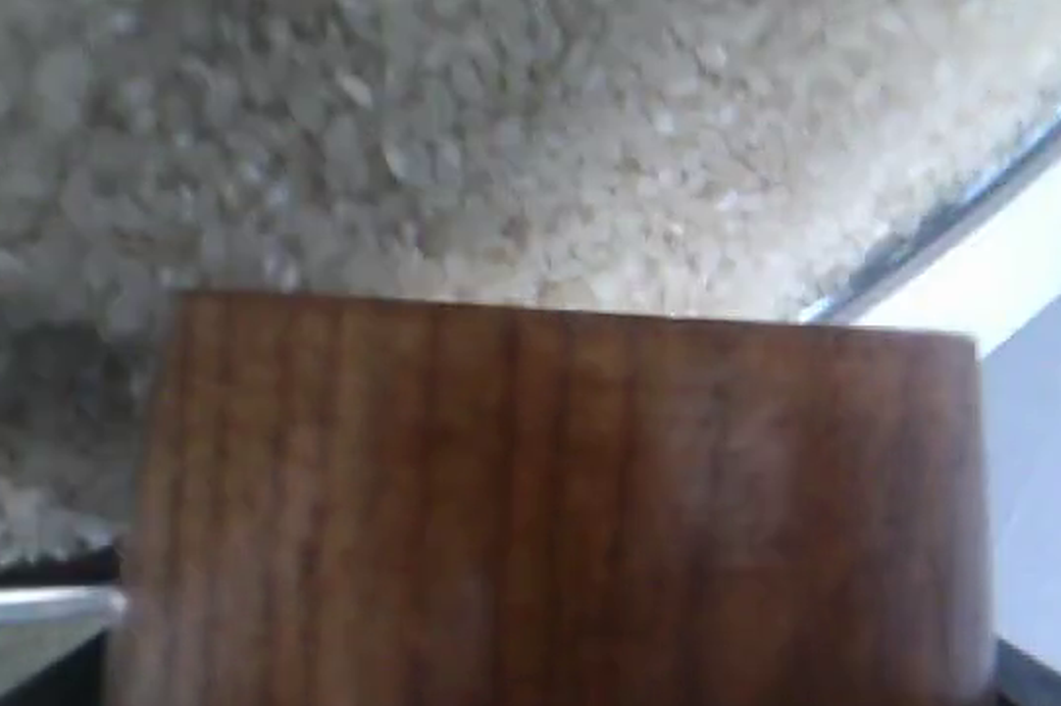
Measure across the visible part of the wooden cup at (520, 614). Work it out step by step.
Physical size ≈ 7.0 cm
Edges: (130, 614), (989, 614)
Size in pixels = 989 - 130 = 859 px
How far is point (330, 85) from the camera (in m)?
0.106
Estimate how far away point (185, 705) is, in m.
0.074
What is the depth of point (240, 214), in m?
0.109
